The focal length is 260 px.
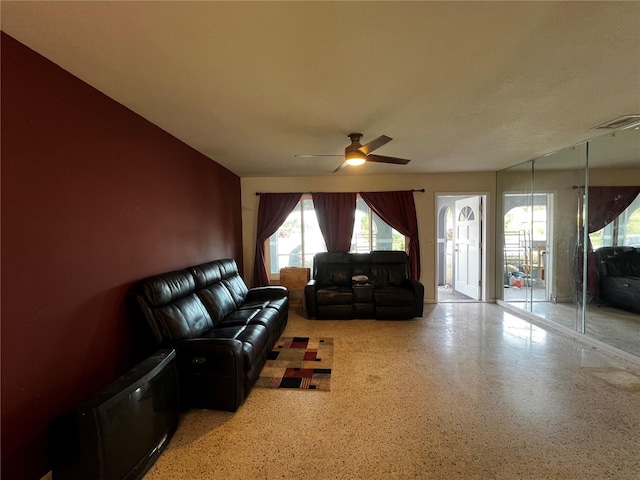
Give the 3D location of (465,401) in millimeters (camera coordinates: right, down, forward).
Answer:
(1185, 1315, 2102)

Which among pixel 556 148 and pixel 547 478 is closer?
pixel 547 478

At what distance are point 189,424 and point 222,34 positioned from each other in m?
2.54

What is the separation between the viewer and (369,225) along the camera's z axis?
5.05m

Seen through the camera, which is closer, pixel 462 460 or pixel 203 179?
pixel 462 460

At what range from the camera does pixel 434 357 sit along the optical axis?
9.30 ft

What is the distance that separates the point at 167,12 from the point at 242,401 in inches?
101

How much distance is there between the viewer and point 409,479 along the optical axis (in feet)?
4.80

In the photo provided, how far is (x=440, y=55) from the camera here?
152 cm

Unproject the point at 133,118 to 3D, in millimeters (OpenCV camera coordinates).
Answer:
(-1597, -1040, 2209)

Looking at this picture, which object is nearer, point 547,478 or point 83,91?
point 547,478

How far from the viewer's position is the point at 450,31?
1335 millimetres

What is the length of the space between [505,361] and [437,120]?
8.41ft

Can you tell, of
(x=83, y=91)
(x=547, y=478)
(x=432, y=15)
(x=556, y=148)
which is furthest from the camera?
(x=556, y=148)

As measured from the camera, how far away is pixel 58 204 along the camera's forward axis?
1558 millimetres

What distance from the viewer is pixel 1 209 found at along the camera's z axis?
1.27 m

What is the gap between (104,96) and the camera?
6.26ft

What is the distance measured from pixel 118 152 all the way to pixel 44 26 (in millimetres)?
902

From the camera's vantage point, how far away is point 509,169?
14.9 ft

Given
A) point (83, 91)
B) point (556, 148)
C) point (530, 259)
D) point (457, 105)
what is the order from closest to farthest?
point (83, 91) → point (457, 105) → point (556, 148) → point (530, 259)

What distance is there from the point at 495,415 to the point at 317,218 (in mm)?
3701

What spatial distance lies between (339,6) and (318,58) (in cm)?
37

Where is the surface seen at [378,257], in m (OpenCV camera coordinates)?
(1.05, 0.31, 4.62)
